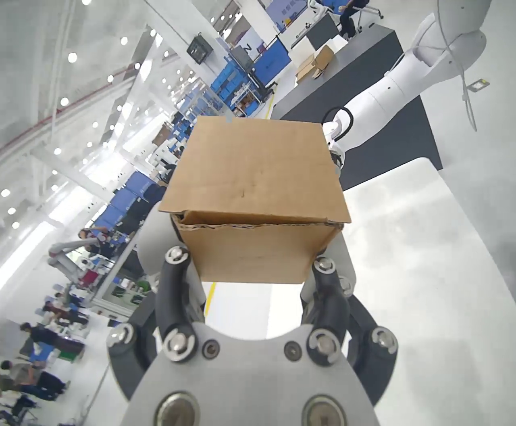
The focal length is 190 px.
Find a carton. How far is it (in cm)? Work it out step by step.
Pixel: (250, 194)
Edge pixels: (163, 197), (345, 203)
Size in pixels = √((345 − 163)² + (203 − 197)²) = 182 px
Actual size ≈ 8.0 cm
Depth = focal length × actual size / size in pixels = 190 × 8.0 / 182 = 8.4 cm
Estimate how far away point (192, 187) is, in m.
0.087
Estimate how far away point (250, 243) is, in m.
0.093
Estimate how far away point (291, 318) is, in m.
0.603
